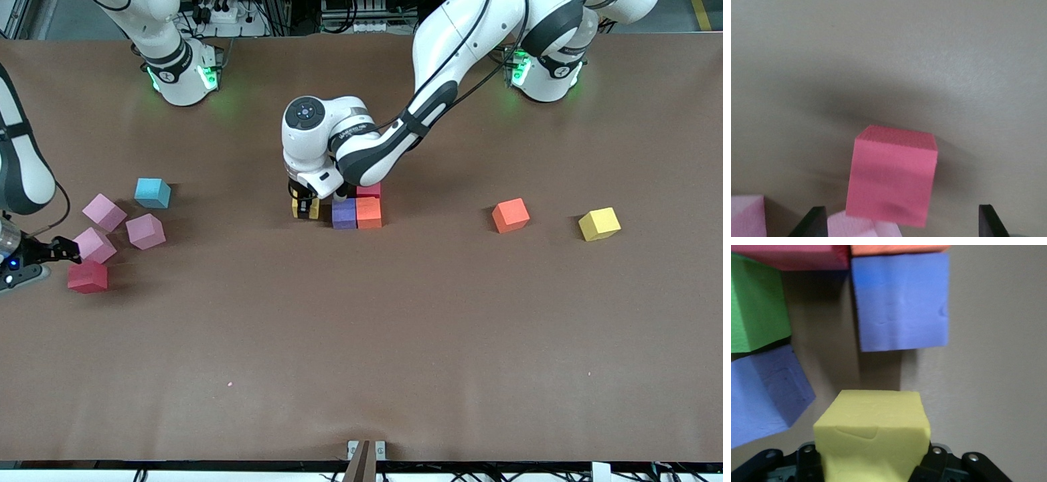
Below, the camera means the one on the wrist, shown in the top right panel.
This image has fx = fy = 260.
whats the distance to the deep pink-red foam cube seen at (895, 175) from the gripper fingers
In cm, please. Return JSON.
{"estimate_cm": 2}
